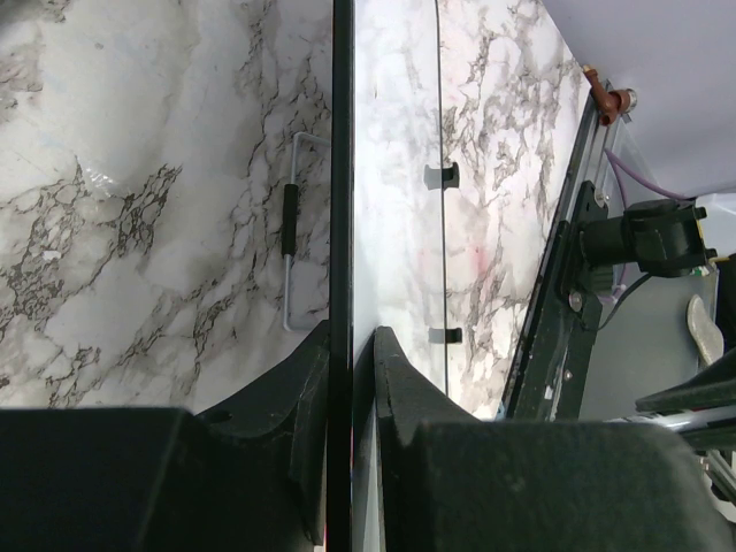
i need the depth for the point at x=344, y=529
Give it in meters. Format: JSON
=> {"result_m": 0.104}
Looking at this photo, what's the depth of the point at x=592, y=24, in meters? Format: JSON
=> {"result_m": 0.660}
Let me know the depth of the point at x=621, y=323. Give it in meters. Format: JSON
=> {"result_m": 0.670}
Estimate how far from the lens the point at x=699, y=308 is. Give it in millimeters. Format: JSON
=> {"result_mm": 857}
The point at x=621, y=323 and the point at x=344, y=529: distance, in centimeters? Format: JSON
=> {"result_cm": 68.3}
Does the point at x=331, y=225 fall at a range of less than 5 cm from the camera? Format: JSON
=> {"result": false}
